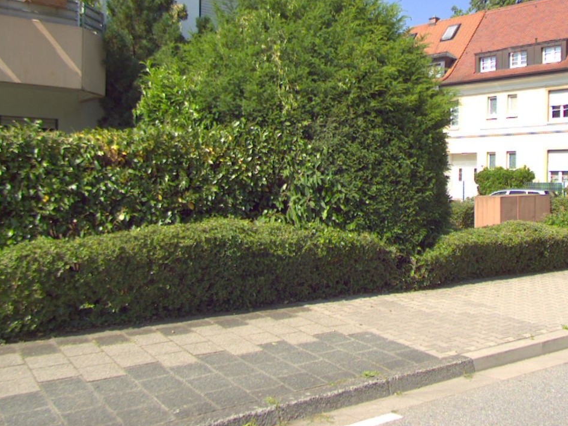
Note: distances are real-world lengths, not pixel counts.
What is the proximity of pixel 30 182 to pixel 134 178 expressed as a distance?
1.06 metres

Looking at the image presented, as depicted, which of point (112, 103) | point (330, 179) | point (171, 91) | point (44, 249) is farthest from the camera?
point (112, 103)

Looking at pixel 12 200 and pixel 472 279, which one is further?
pixel 472 279

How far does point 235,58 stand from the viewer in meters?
7.67

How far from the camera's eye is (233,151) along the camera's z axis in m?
7.19

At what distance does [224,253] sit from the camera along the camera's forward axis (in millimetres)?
6275

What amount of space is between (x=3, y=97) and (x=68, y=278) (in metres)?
5.74

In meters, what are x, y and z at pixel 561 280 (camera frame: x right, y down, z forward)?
(4.11, 0.96, 8.82)

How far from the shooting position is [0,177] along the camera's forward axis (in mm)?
6231

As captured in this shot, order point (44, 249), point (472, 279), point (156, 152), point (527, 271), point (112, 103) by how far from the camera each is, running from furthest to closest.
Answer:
point (112, 103) → point (527, 271) → point (472, 279) → point (156, 152) → point (44, 249)

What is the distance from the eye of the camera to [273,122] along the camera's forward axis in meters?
7.45

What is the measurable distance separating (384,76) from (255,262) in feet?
10.4

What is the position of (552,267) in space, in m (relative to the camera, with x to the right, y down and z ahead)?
(4.39, 0.85, 9.71)

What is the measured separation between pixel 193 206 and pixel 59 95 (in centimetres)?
490

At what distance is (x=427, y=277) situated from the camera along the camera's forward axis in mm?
7976

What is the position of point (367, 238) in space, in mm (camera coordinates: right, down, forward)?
(1032, 299, 7347)

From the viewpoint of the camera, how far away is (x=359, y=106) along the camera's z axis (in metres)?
7.57

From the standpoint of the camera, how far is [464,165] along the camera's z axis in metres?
36.1

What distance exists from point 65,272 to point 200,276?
57.9 inches

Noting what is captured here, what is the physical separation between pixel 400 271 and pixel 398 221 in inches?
25.8

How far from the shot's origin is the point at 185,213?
22.8ft

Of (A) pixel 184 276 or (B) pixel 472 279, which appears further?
(B) pixel 472 279
